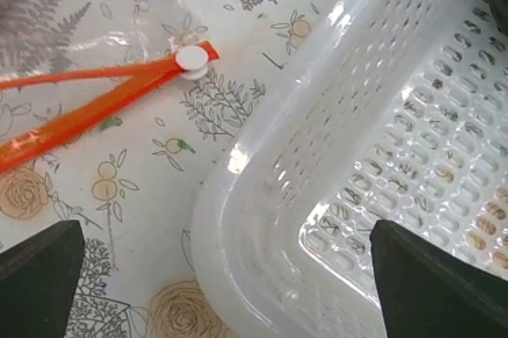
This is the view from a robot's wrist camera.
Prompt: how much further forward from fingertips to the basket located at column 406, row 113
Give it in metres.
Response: 0.119 metres.

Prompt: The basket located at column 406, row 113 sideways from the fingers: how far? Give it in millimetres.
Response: Right by 93 millimetres.

